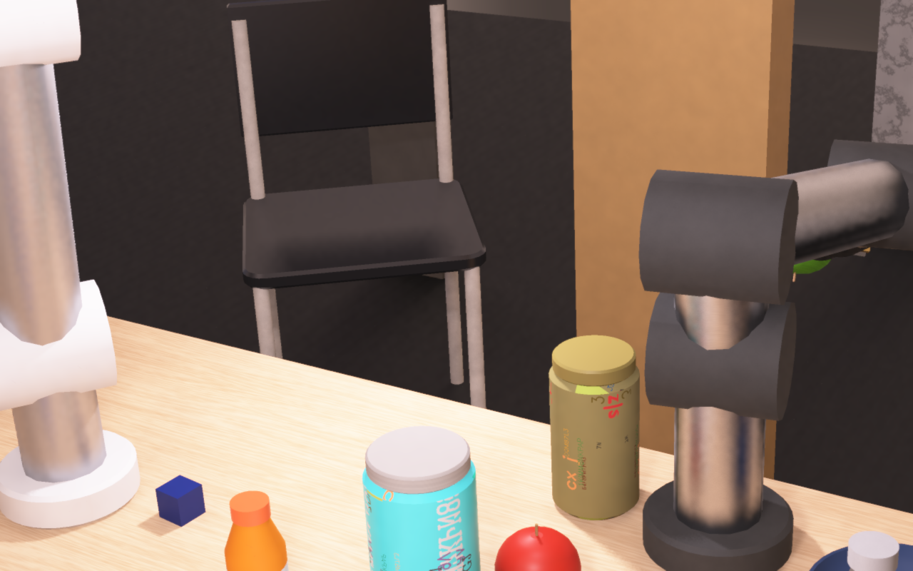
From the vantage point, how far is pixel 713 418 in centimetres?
120.0

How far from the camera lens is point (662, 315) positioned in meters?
1.19

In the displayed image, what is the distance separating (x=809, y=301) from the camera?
352.7cm

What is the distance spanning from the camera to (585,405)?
128.1cm

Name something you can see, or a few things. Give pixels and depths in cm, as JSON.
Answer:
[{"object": "jar", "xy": [595, 427], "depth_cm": 128.9}]

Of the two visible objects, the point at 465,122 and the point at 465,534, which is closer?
the point at 465,534

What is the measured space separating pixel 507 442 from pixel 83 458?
0.40m

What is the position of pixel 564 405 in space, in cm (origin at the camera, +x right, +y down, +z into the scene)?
(9.3, 10.3, 129.3)

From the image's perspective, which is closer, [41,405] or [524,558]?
[524,558]

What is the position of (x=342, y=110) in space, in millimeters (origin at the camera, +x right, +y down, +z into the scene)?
(-224, -345, 2974)

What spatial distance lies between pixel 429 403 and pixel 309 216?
141.4 centimetres

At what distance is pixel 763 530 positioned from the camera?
1.25 meters

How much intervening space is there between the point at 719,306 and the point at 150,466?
23.81 inches

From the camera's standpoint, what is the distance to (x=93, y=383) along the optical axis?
134.6 cm

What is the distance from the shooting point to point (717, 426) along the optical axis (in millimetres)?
1203

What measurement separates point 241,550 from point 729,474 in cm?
39.4

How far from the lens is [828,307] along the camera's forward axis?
3.49m

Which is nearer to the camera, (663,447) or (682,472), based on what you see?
(682,472)
